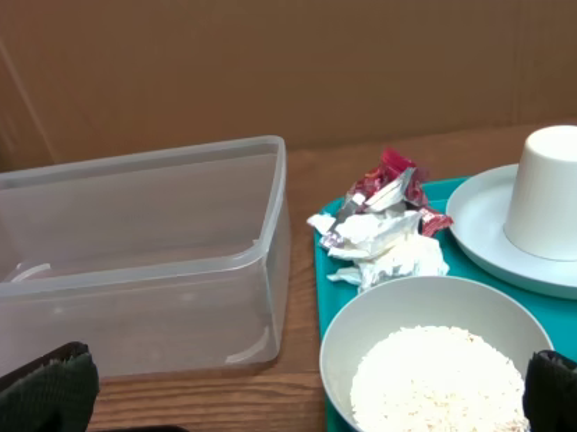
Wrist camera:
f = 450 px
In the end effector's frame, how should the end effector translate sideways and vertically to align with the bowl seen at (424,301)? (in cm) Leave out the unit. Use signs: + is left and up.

(-7.2, -11.1)

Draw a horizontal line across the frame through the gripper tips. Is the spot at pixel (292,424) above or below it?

below

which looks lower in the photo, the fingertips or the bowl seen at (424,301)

the fingertips

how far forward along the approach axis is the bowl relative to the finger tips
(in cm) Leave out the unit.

16.5

